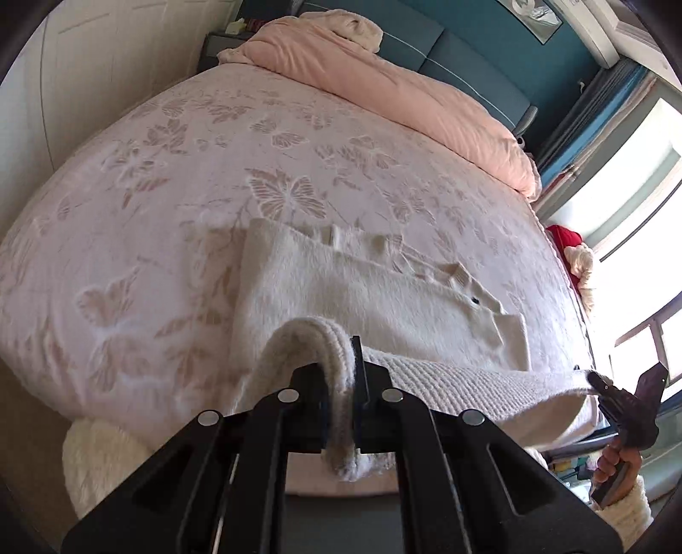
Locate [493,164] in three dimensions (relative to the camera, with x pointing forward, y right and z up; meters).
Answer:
(1.112, 0.804, 0.586)

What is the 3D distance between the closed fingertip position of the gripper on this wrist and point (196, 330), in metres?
0.17

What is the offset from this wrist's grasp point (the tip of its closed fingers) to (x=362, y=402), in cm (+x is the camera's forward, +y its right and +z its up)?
(-5.6, 0.7, -0.4)

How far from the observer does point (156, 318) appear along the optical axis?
213 mm

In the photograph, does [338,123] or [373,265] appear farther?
[338,123]

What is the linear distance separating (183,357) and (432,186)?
685 mm

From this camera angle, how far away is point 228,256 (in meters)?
0.29

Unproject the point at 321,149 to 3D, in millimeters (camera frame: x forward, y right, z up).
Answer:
(514, -40, 272)

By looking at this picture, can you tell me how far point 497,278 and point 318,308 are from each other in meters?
0.50

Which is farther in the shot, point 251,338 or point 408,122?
point 408,122

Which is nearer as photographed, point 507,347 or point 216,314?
point 216,314

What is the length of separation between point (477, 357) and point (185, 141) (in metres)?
0.59

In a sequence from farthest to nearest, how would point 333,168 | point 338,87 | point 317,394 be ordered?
point 338,87, point 333,168, point 317,394

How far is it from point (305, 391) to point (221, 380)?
0.587ft

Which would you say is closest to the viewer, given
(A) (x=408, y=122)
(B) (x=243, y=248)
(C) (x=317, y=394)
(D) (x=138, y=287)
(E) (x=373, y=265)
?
(C) (x=317, y=394)

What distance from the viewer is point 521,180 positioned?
48.45 inches

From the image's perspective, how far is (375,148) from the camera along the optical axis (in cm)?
63.3

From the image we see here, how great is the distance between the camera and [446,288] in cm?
39.1

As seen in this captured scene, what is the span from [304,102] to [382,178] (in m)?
0.35

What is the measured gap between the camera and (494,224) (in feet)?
2.47

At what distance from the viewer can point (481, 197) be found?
2.782 feet

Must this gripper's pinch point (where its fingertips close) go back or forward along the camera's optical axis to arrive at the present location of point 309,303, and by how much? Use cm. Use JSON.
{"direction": "forward", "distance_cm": 15.1}

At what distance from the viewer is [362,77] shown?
73.5 centimetres

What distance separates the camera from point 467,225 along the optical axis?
634mm

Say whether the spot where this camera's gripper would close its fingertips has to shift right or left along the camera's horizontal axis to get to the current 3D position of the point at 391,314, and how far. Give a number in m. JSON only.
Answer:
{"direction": "right", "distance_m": 0.064}

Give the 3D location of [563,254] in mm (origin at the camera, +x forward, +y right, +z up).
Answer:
(1477, 1725, 171)

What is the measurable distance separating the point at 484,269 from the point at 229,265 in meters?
0.54
